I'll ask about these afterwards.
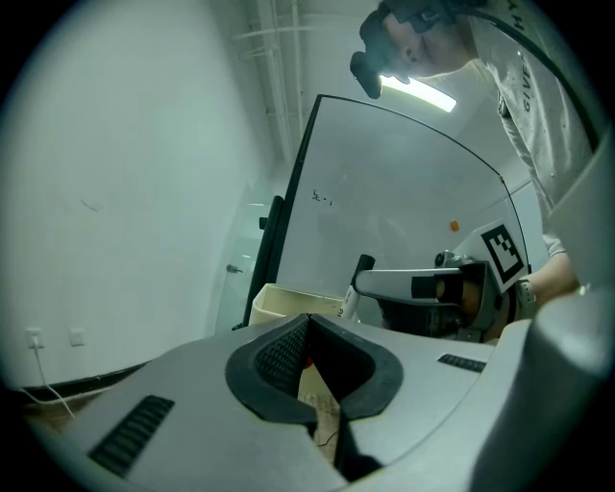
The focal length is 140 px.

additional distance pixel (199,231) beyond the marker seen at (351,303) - 1.105 m
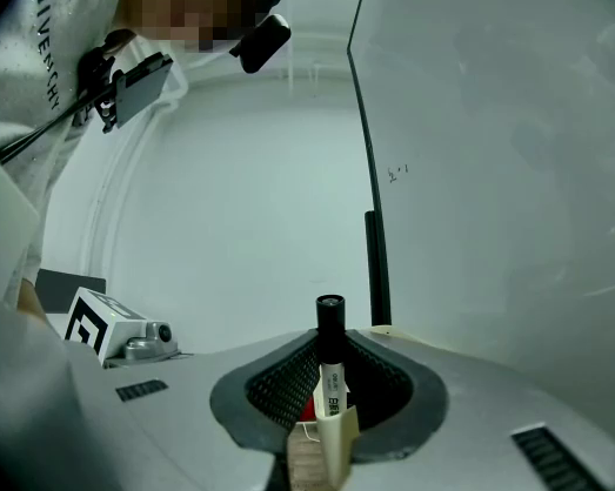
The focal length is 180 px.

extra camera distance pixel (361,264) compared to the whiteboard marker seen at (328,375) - 1.279 m
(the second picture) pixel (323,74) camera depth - 1.805 m
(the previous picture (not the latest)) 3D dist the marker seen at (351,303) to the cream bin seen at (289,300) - 0.089 m
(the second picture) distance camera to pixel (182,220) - 1.479 m
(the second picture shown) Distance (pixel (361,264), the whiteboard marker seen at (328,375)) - 1.349 m
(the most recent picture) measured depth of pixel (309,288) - 1.357 m
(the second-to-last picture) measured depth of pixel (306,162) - 0.328 m
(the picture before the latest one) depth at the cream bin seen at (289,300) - 0.194 m
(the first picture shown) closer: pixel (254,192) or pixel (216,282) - pixel (216,282)
